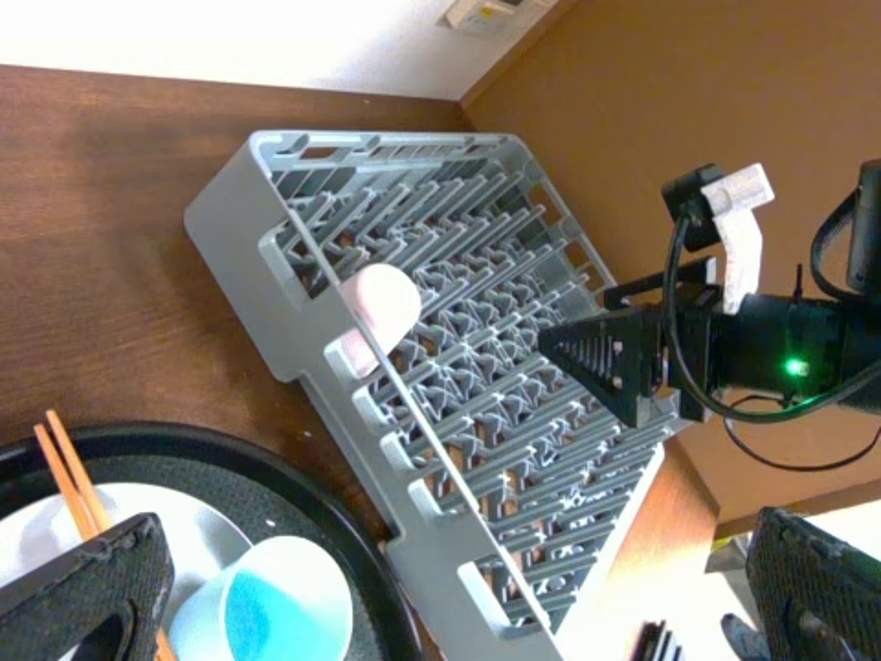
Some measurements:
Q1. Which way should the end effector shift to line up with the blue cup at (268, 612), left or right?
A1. left

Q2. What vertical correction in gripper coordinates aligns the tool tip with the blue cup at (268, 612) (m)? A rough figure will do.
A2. down: 0.23

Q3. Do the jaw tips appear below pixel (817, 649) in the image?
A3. no

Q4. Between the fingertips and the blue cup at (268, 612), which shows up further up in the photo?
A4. the fingertips

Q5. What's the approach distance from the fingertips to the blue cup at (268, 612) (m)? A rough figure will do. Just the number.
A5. 0.17

